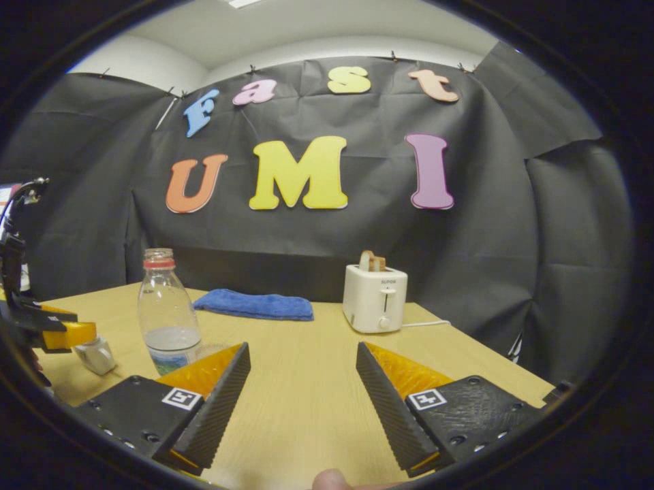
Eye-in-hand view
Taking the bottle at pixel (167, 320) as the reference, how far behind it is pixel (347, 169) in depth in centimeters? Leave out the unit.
56.4
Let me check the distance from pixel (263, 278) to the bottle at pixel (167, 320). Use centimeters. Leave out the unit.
60.5
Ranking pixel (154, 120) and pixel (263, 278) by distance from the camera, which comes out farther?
pixel (154, 120)
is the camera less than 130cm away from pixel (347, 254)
yep
